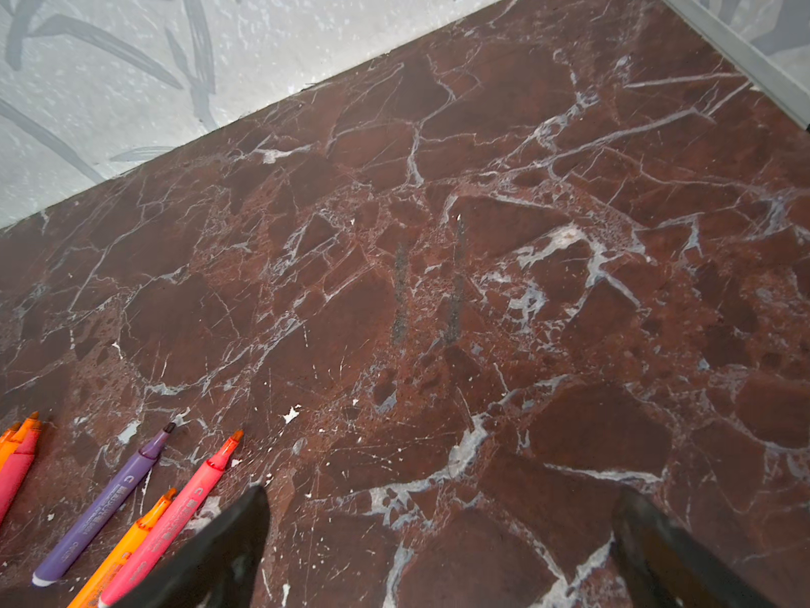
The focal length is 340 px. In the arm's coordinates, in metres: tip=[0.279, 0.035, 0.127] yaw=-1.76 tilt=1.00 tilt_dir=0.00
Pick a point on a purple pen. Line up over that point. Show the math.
Purple pen: pixel (62, 556)
Spot straight below the gripper: (493, 504)
Offset right in the image ≈ -0.309 m
Offset up in the image ≈ -0.026 m
Image right, in the arm's axes = (cos(yaw), sin(yaw)) = (cos(-1.76), sin(-1.76)) = (-0.188, -0.982)
Image up, in the arm's axes = (-sin(yaw), cos(yaw)) = (0.982, -0.188)
Move = offset right × image right + offset up × image up = -0.309 × (-0.188, -0.982) + (-0.026) × (0.982, -0.188) = (0.033, 0.308) m
Target = tip + move = (0.279, 0.035) + (0.033, 0.308) = (0.312, 0.343) m
Distance to move = √(0.033² + 0.308²) = 0.310 m
Lined up to begin with (within 0.02 m)? 0.310 ≥ 0.02, so no
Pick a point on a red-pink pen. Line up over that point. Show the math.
Red-pink pen: pixel (187, 503)
Spot straight below the gripper: (493, 504)
Offset right in the image ≈ -0.208 m
Offset up in the image ≈ 0.003 m
Image right, in the arm's axes = (cos(yaw), sin(yaw)) = (cos(-1.76), sin(-1.76)) = (-0.188, -0.982)
Image up, in the arm's axes = (-sin(yaw), cos(yaw)) = (0.982, -0.188)
Move = offset right × image right + offset up × image up = -0.208 × (-0.188, -0.982) + 0.003 × (0.982, -0.188) = (0.042, 0.204) m
Target = tip + move = (0.279, 0.035) + (0.042, 0.204) = (0.321, 0.239) m
Distance to move = √(0.042² + 0.204²) = 0.208 m
Lined up to begin with (within 0.02 m)? 0.208 ≥ 0.02, so no
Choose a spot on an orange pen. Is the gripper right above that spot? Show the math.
Orange pen: pixel (99, 579)
Spot straight below the gripper: (493, 504)
Offset right in the image ≈ -0.264 m
Offset up in the image ≈ -0.038 m
Image right, in the arm's axes = (cos(yaw), sin(yaw)) = (cos(-1.76), sin(-1.76)) = (-0.188, -0.982)
Image up, in the arm's axes = (-sin(yaw), cos(yaw)) = (0.982, -0.188)
Move = offset right × image right + offset up × image up = -0.264 × (-0.188, -0.982) + (-0.038) × (0.982, -0.188) = (0.012, 0.266) m
Target = tip + move = (0.279, 0.035) + (0.012, 0.266) = (0.291, 0.301) m
Distance to move = √(0.012² + 0.266²) = 0.266 m
Lined up (within 0.02 m)? 0.266 ≥ 0.02, so no
